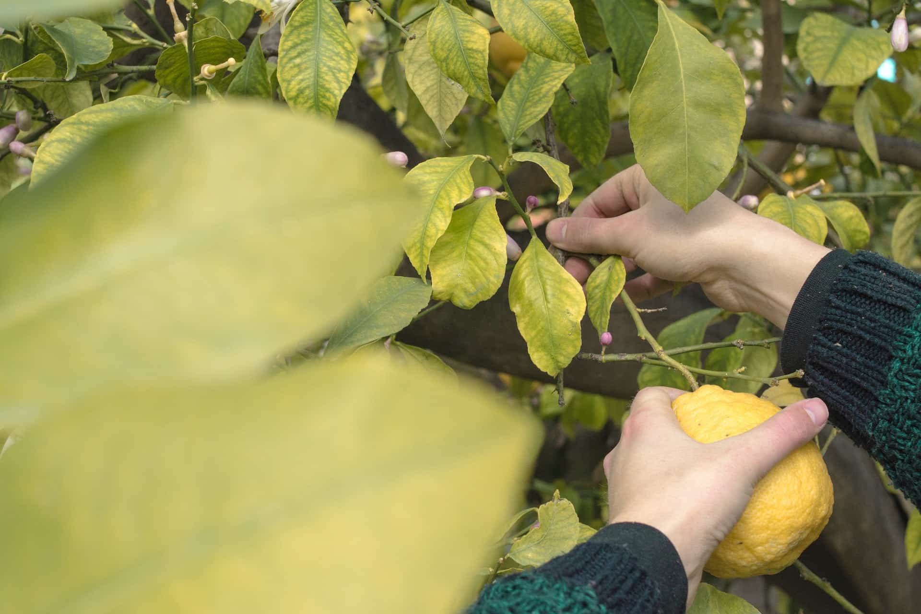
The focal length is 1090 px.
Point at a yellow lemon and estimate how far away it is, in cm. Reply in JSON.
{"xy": [773, 496], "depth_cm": 57.9}
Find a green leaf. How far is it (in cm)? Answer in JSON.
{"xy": [88, 131], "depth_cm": 57.5}
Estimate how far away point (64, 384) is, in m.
0.269
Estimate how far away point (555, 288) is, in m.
0.611
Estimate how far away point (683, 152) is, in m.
0.579
